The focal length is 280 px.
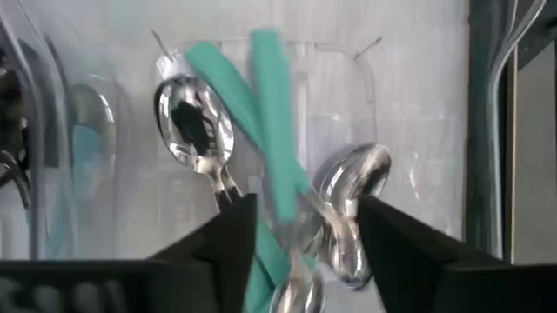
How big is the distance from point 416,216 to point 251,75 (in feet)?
0.544

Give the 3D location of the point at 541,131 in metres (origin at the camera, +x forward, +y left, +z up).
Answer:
(1.146, -1.068, 0.107)

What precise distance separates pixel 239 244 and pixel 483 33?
258 millimetres

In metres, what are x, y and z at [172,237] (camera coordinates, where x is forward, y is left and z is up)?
(0.180, 0.070, -0.051)

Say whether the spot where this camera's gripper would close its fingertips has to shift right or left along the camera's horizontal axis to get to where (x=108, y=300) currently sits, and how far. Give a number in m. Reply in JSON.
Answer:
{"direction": "left", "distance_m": 0.032}

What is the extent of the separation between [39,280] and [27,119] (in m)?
0.159

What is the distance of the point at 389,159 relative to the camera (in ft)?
0.687

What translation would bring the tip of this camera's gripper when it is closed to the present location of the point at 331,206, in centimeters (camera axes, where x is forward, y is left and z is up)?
(8.5, -2.4, -1.5)

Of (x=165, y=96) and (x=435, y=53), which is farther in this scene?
(x=435, y=53)

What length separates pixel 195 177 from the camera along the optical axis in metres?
0.184

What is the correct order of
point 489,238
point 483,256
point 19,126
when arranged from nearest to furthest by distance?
point 483,256
point 19,126
point 489,238

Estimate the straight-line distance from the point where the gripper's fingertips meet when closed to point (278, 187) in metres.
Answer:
0.078

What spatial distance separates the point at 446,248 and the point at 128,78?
18.9cm

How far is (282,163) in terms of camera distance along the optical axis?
18.5cm

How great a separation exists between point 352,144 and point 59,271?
7.51 inches

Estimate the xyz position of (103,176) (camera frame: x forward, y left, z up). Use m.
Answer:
(0.170, 0.108, -0.012)

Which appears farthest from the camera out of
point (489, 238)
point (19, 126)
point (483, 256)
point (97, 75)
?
point (489, 238)

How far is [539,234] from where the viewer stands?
1.156 m

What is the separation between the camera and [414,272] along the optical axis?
6.8 centimetres

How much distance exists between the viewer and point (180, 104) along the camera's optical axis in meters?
0.157

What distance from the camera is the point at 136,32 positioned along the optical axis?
0.178 m

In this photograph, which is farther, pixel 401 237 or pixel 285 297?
pixel 285 297

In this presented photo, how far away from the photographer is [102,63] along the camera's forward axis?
0.173 meters

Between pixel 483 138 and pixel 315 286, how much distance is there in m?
0.175

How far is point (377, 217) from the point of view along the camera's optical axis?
86mm

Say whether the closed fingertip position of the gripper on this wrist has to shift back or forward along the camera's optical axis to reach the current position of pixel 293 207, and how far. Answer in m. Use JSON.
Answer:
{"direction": "forward", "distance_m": 0.081}
